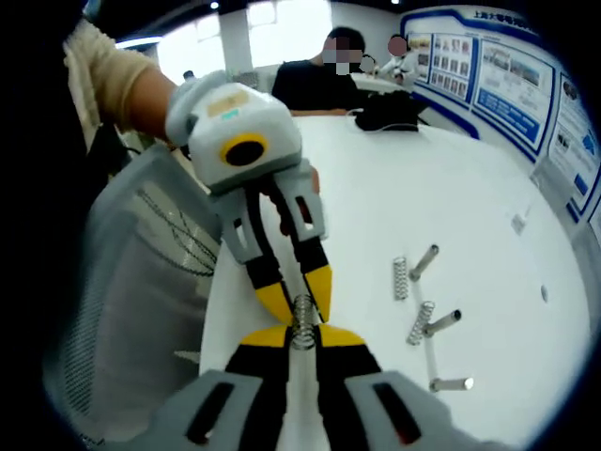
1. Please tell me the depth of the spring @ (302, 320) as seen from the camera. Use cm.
~12.7 cm
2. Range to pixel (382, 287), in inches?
~8.3 in
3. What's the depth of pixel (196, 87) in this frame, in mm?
~86 mm
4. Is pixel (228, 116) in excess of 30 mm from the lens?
yes
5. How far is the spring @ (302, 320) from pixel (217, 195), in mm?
~114 mm
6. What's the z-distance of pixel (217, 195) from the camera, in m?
~0.144 m
